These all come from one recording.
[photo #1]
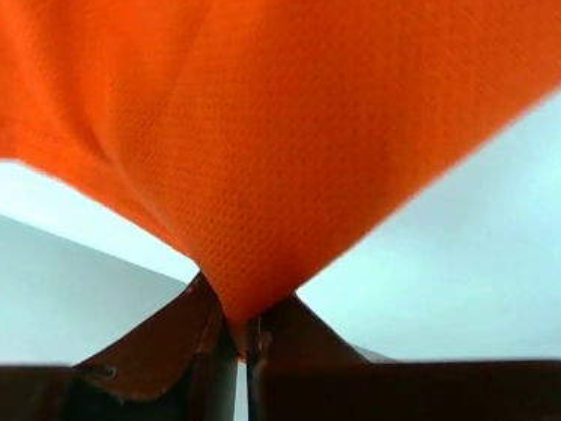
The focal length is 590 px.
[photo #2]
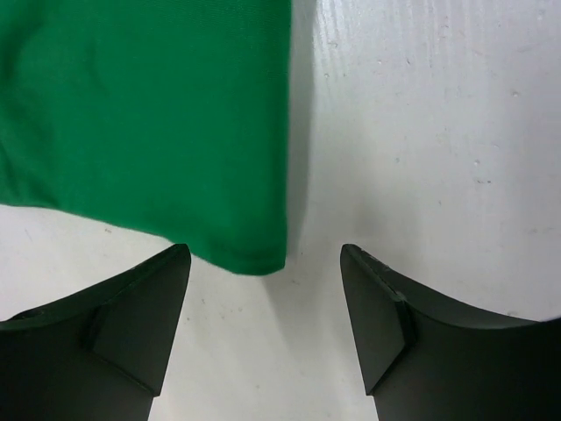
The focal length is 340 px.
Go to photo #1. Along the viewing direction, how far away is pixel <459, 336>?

About 11.0 inches from the camera.

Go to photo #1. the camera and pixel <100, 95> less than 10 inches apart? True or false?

True

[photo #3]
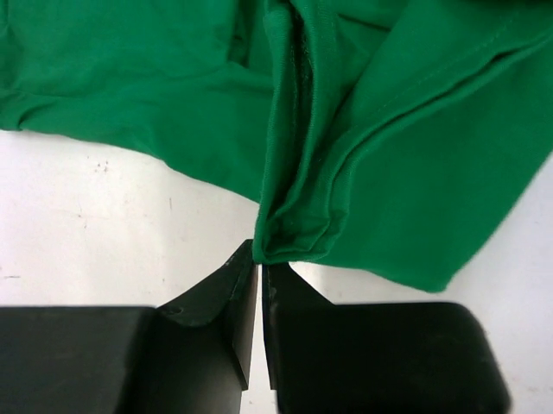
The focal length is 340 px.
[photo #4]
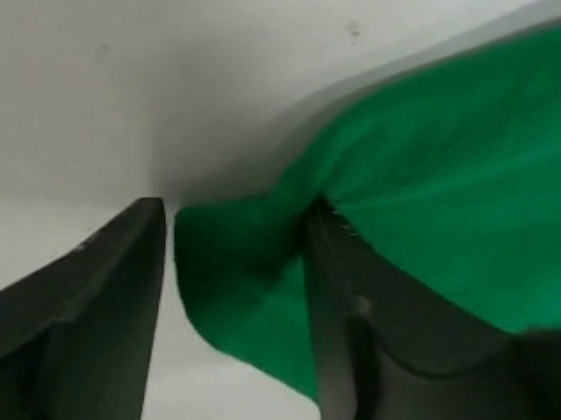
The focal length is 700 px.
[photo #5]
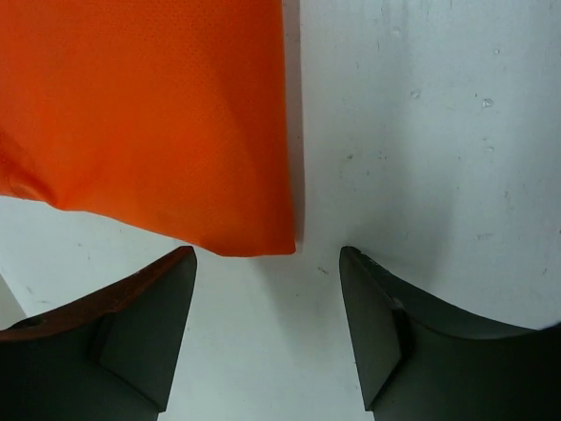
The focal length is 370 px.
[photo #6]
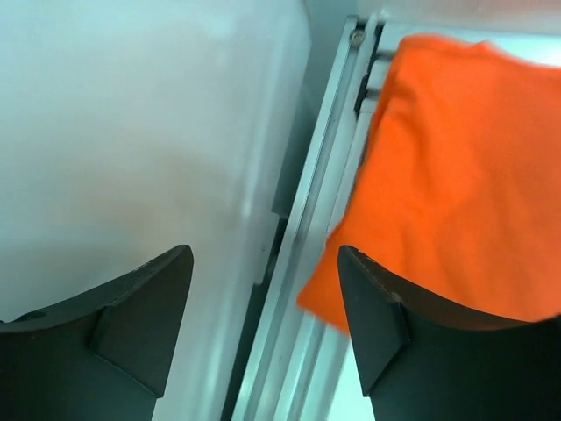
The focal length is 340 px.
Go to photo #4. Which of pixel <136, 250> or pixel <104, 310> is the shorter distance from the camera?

I'd say pixel <104, 310>.

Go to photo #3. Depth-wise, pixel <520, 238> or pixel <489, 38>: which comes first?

Pixel <489, 38> is closer.

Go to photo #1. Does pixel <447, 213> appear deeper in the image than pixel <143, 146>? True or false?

True

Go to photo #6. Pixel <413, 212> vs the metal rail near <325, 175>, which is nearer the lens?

Pixel <413, 212> is closest.

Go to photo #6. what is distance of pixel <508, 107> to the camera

Roughly 7.4 inches.

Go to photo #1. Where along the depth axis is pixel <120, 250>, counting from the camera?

The depth is 11.3 inches.

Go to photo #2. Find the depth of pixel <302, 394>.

It's roughly 8.8 inches from the lens.

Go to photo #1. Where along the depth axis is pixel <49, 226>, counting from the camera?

Close to 11.1 inches.

